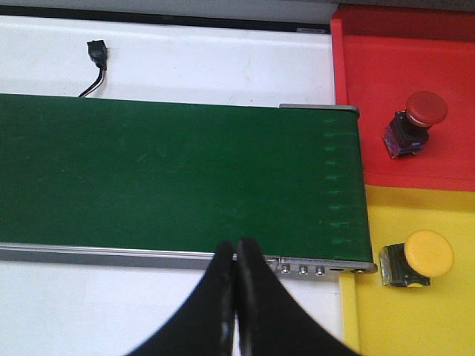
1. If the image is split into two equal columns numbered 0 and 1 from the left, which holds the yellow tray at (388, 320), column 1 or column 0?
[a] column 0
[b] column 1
b
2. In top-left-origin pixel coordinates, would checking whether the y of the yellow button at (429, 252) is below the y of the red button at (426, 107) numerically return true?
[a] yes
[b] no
b
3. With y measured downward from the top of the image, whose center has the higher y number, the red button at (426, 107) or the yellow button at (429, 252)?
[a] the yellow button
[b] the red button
a
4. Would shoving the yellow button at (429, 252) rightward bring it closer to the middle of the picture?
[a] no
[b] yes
a
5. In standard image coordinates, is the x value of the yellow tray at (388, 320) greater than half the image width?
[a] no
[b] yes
b
